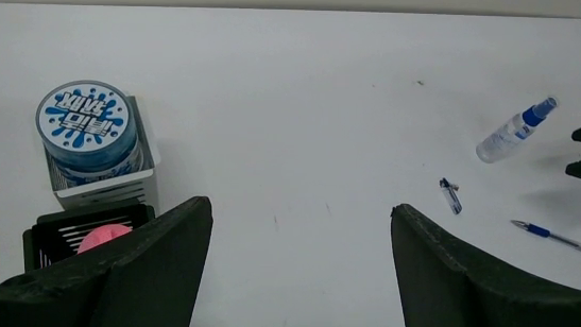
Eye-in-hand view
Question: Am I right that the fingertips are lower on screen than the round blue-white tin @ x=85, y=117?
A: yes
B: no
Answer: A

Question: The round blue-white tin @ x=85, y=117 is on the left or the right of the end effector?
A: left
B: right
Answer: A

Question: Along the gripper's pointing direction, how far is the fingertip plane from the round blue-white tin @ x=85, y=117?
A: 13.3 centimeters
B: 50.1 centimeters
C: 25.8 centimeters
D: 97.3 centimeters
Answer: A

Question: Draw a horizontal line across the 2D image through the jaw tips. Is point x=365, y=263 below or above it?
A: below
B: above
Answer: A

